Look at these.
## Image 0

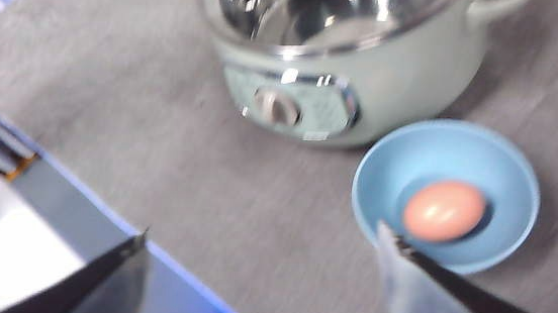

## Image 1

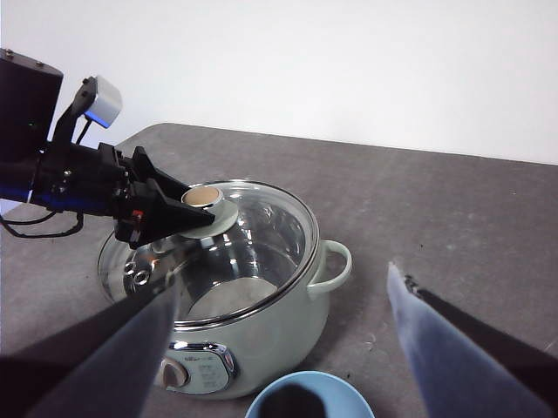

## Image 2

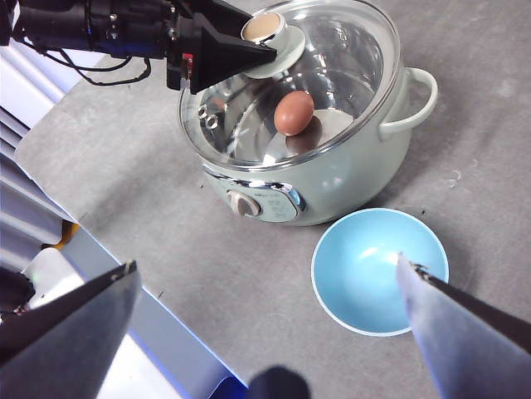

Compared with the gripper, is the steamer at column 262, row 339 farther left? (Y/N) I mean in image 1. Y
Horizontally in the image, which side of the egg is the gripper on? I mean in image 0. left
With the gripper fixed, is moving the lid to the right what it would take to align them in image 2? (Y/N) N
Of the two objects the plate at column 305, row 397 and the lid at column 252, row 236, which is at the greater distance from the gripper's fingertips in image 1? the lid
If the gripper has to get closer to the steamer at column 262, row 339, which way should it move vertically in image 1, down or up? down
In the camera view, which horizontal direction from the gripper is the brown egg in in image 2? right
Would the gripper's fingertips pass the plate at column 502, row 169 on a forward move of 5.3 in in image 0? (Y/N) N
